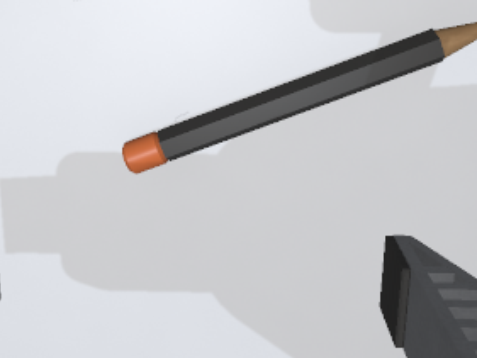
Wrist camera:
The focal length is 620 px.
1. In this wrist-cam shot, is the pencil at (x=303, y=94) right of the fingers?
yes
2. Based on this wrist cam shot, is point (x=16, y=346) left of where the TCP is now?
yes
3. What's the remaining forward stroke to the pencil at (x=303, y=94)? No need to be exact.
3 centimetres
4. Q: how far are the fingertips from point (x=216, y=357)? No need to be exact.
6 centimetres
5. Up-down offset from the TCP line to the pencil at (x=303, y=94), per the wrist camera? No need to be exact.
up: 3 centimetres
